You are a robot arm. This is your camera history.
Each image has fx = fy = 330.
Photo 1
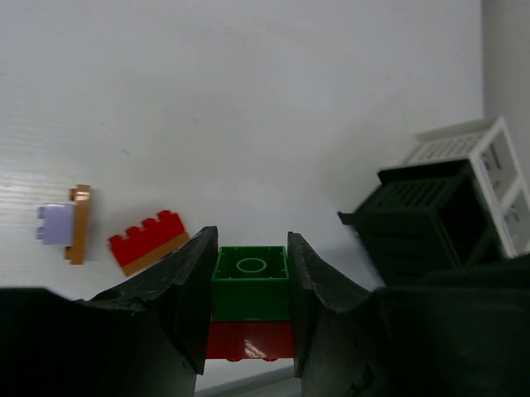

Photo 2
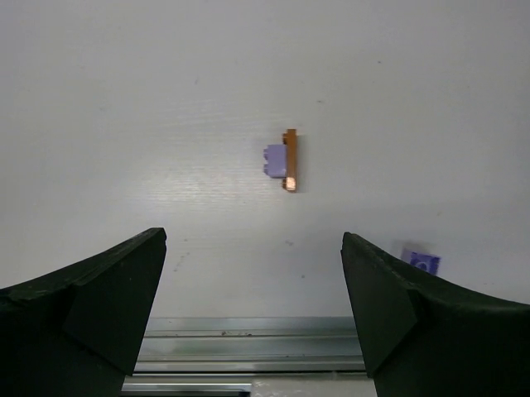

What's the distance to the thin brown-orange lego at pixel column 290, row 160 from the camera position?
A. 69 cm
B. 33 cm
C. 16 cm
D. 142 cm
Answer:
B
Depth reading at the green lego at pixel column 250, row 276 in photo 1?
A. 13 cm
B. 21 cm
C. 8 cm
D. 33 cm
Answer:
A
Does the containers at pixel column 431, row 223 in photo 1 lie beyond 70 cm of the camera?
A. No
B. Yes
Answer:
A
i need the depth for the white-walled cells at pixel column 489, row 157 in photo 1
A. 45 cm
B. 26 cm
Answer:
A
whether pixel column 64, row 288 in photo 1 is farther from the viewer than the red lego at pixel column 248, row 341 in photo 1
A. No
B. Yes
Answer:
B
